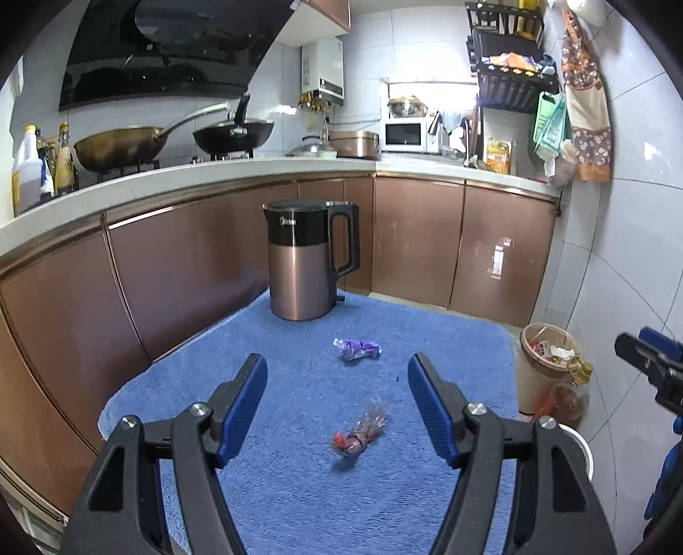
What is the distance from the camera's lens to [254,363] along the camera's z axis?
10.4 centimetres

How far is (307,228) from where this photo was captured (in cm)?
49.3

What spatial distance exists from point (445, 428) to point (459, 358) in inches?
16.14

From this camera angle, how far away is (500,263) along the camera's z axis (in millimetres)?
1062

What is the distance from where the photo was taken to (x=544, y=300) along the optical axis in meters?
0.91

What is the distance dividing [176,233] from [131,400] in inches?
13.09

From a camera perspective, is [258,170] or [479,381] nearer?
[479,381]

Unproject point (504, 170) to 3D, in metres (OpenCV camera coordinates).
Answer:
(1.000, -0.704, 1.226)

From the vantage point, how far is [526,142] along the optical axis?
111.0cm

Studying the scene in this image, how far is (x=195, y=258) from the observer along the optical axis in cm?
51.1

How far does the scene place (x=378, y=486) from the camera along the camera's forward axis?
229 mm

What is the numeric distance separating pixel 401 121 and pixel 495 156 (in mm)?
670

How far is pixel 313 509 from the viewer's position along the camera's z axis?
0.20m

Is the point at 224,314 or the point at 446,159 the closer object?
the point at 224,314

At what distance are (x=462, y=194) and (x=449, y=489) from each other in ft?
3.75

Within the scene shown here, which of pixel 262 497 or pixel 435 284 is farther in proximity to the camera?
pixel 435 284

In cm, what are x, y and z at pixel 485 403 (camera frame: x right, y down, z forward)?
(22.2, 17.5, 32.2)

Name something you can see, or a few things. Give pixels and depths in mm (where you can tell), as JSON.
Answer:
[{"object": "purple wrapper", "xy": [357, 349], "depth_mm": 430}, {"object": "clear red-tipped wrapper", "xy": [359, 431]}, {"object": "copper kettle", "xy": [305, 261], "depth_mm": 513}, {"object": "blue cloth", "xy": [299, 491], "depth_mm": 223}]
